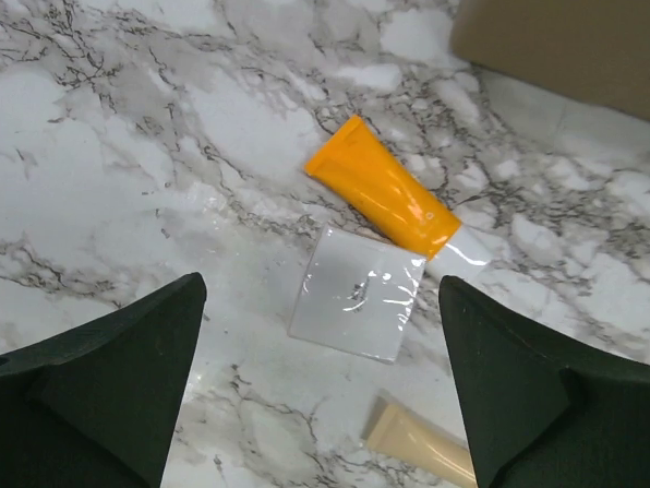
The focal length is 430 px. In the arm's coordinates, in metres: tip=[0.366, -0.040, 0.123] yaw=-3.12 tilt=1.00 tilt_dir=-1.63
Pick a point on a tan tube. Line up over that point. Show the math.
Tan tube: at (398, 436)
Going straight down, the gripper lands at: (312, 284)
Offset right in the image ≈ 0.053 m
Offset up in the image ≈ -0.088 m
Image right, in the arm's axes = (cos(yaw), sin(yaw)) = (cos(-3.12), sin(-3.12)) = (-1.000, -0.022)
Image up, in the arm's axes = (-sin(yaw), cos(yaw)) = (0.022, -1.000)
Move = offset right × image right + offset up × image up = 0.053 × (-1.000, -0.022) + (-0.088) × (0.022, -1.000) = (-0.055, 0.087) m
Goal = tip + move = (0.366, -0.040) + (-0.055, 0.087) = (0.311, 0.047) m
Length of the move = √((-0.055)² + 0.087²) = 0.103 m
Lined up before the move (within 0.02 m)? 0.103 ≥ 0.02, so no
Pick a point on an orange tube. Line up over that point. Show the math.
Orange tube: at (352, 165)
Going straight down, the gripper lands at: (312, 284)
Offset right in the image ≈ 0.025 m
Offset up in the image ≈ 0.068 m
Image right, in the arm's axes = (cos(yaw), sin(yaw)) = (cos(-3.12), sin(-3.12)) = (-1.000, -0.022)
Image up, in the arm's axes = (-sin(yaw), cos(yaw)) = (0.022, -1.000)
Move = offset right × image right + offset up × image up = 0.025 × (-1.000, -0.022) + 0.068 × (0.022, -1.000) = (-0.024, -0.069) m
Goal = tip + move = (0.366, -0.040) + (-0.024, -0.069) = (0.342, -0.109) m
Length of the move = √((-0.024)² + (-0.069)²) = 0.073 m
Lined up before the move (within 0.02 m)? 0.073 ≥ 0.02, so no
